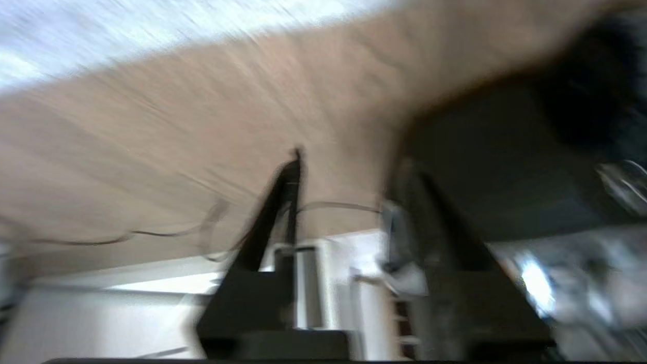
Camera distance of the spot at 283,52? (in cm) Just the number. 38.6
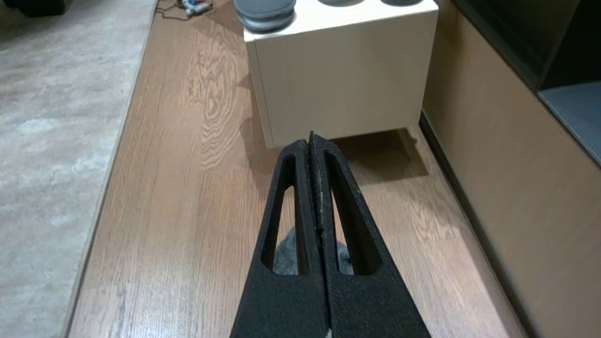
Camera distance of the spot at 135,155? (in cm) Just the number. 111.5
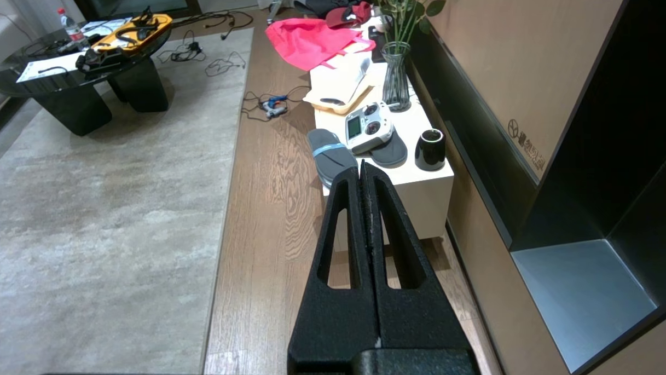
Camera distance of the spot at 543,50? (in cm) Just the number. 64.0
